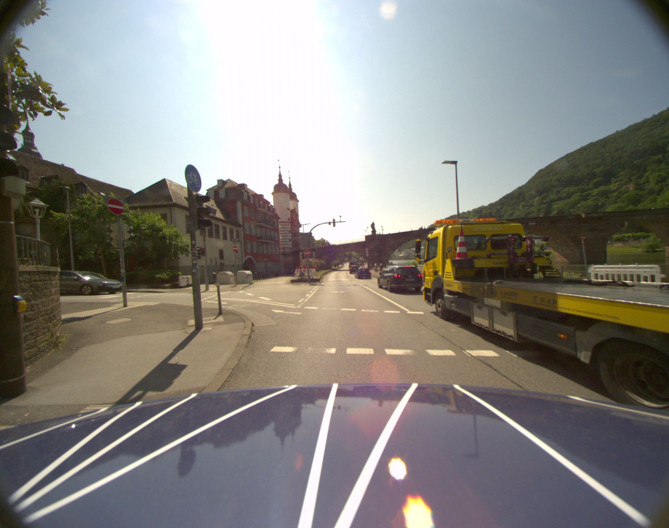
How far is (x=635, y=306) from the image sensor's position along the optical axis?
308cm

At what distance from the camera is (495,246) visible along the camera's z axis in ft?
18.1

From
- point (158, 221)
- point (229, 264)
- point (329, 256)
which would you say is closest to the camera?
point (158, 221)

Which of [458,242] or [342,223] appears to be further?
[342,223]

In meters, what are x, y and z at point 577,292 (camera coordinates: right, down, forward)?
(4.88, 0.52, 4.75)

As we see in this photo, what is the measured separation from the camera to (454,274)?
17.4 feet

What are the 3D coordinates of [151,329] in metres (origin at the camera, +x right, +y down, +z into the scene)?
(-4.71, 1.61, 6.00)

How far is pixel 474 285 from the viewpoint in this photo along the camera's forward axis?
18.4ft

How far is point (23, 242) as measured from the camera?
490cm

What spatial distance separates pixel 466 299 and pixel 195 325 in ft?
22.0

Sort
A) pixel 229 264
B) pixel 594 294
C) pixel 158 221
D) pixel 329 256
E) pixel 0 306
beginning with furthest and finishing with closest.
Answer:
pixel 329 256 > pixel 229 264 > pixel 158 221 > pixel 594 294 > pixel 0 306

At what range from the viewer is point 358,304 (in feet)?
32.5

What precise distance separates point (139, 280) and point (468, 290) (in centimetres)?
2341

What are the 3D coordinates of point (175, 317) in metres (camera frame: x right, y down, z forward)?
(-5.15, 1.62, 7.55)

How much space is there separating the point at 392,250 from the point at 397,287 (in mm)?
56863

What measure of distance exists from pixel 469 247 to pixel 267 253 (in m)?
55.0

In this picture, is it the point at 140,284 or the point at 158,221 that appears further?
the point at 158,221

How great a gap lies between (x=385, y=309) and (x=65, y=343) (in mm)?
8220

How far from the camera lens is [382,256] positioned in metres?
66.5

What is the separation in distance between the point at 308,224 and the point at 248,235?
23.4m

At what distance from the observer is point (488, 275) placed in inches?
229

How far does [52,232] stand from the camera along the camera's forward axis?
19.5m
